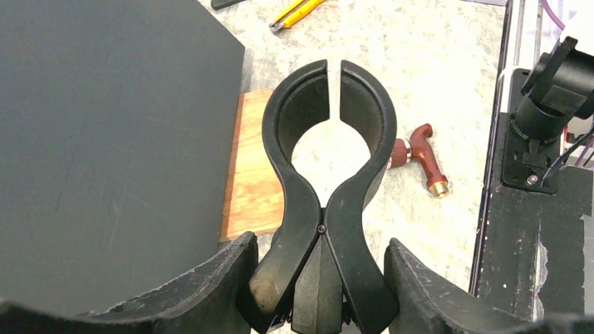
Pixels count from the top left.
### I need to know whether the wooden board at (253,205) is less than 0.4 meters from the hand's fingertips. Write 1 for yes and 0 for no.
1

